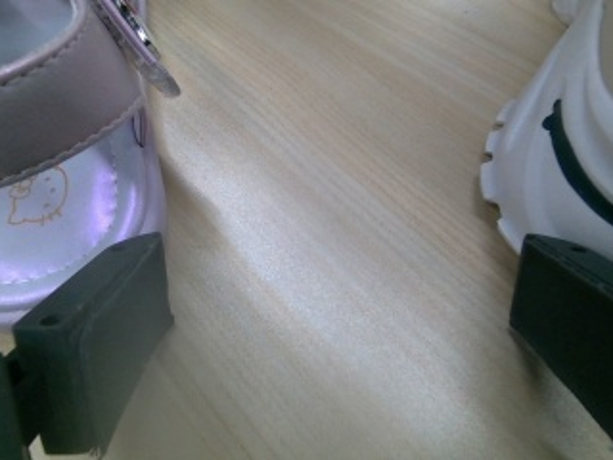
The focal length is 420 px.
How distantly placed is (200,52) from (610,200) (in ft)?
0.425

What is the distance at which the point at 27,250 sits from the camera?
9.3 cm

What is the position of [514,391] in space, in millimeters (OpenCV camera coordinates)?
(47, 36, 94)

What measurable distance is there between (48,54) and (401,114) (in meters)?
0.099

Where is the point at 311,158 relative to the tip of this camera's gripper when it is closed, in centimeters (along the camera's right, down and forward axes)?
(-0.7, -2.8, 1.2)

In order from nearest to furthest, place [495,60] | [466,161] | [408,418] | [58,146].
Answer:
[58,146] → [408,418] → [466,161] → [495,60]

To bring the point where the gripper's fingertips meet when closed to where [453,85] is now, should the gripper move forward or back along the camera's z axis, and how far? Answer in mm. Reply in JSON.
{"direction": "forward", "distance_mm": 26}

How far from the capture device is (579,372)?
0.070m

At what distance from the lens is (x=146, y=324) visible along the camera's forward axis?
0.079 metres

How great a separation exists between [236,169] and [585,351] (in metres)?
0.094

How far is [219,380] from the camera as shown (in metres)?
0.095

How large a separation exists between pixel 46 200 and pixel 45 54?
0.154 ft

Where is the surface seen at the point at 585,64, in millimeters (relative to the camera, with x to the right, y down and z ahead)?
(60, -36, 89)

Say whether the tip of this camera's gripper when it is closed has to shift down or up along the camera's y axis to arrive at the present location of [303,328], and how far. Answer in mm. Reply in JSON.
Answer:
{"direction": "down", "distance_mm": 17}

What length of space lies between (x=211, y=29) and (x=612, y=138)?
131 millimetres

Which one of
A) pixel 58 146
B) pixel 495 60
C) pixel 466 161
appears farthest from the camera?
pixel 495 60

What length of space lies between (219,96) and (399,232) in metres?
0.074

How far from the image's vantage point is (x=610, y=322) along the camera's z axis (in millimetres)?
62

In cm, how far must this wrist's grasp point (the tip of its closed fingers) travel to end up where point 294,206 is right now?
1.8

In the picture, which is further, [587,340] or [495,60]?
[495,60]

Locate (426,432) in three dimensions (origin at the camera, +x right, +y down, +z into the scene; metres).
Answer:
(0.026, 0.044, 0.090)

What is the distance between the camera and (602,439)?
8.9cm

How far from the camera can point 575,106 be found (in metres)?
0.089

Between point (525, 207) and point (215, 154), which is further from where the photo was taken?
point (215, 154)

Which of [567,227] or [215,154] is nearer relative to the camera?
[567,227]

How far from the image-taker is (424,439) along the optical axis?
89mm

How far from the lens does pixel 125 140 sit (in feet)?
0.335
